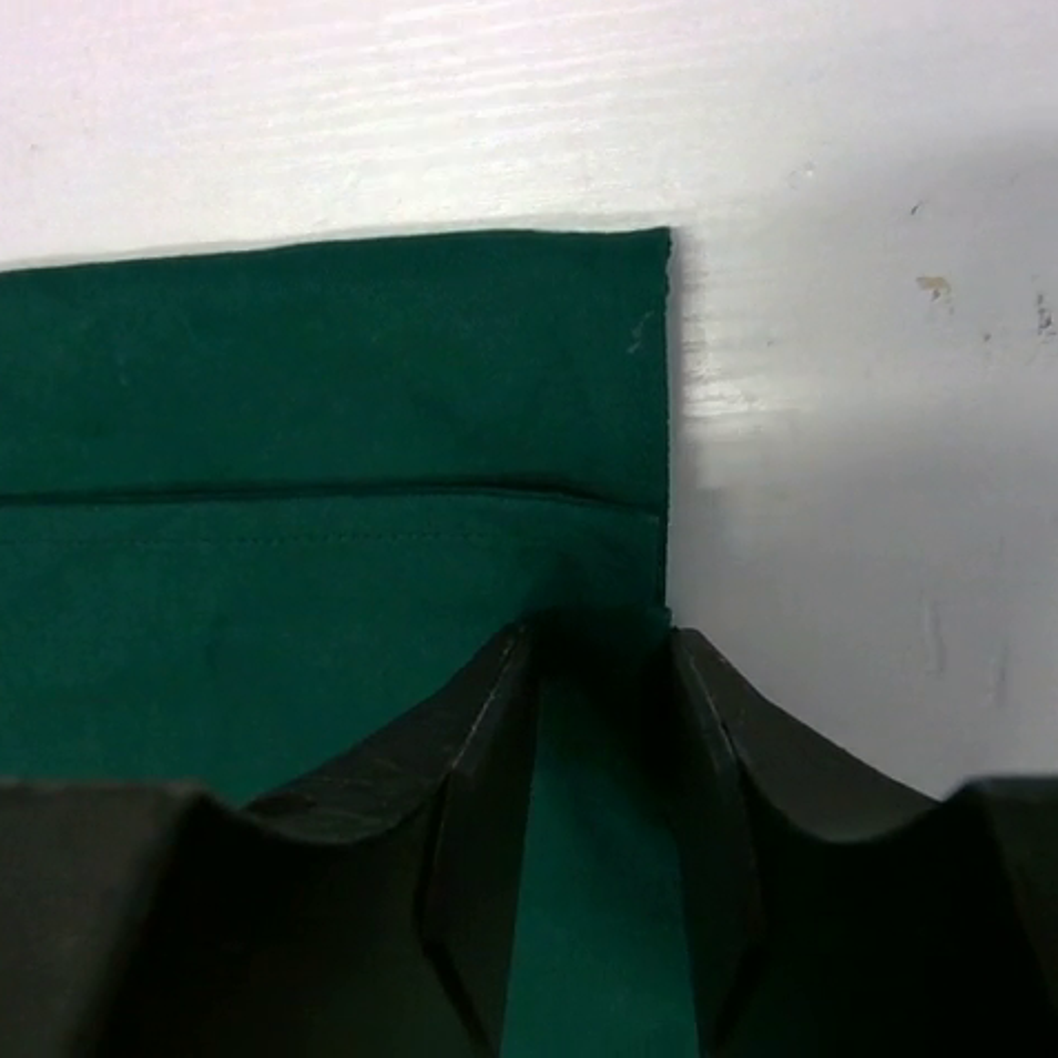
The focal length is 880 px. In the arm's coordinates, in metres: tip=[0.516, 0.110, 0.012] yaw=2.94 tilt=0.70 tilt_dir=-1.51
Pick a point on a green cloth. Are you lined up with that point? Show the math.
Green cloth: at (222, 497)
Where the gripper would land if lowered straight down: (583, 632)
Gap right in the picture ~ -0.066 m
Gap up in the picture ~ 0.020 m
Picture right, in the arm's axes = (cos(yaw), sin(yaw)) = (cos(2.94), sin(2.94)) = (-0.980, 0.200)
Picture up, in the arm's axes = (-sin(yaw), cos(yaw)) = (-0.200, -0.980)
Move = gap right * picture right + gap up * picture up = -0.066 * (-0.980, 0.200) + 0.020 * (-0.200, -0.980) = (0.061, -0.033) m
Target = tip + move = (0.516, 0.110) + (0.061, -0.033) = (0.577, 0.077) m
Length of the move = sqrt(0.061**2 + (-0.033)**2) = 0.069 m
Lined up (within 0.02 m)? 0.069 >= 0.02, so no
